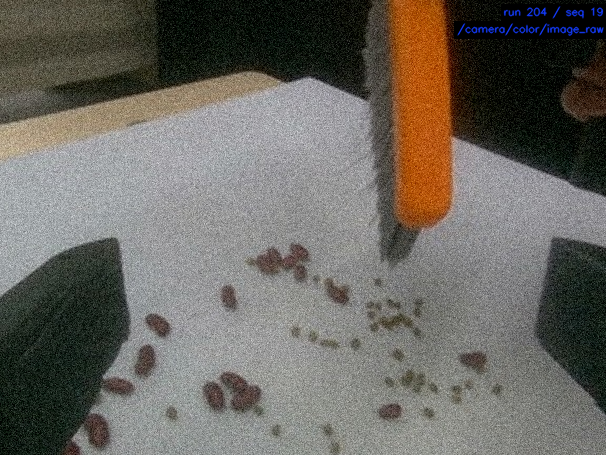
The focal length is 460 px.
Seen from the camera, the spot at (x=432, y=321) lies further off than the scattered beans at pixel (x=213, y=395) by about 71 millimeters.
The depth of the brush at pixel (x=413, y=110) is 182 millimeters.
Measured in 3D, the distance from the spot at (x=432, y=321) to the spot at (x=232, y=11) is 1219 millimeters.
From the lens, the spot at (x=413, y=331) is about 278 millimeters away.
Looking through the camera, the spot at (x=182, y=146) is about 414 millimeters away.
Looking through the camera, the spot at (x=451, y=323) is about 290 millimeters away.
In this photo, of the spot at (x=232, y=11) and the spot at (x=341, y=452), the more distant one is the spot at (x=232, y=11).
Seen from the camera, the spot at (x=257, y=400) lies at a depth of 223 millimeters.
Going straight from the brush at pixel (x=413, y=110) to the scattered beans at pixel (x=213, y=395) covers 157 millimeters.
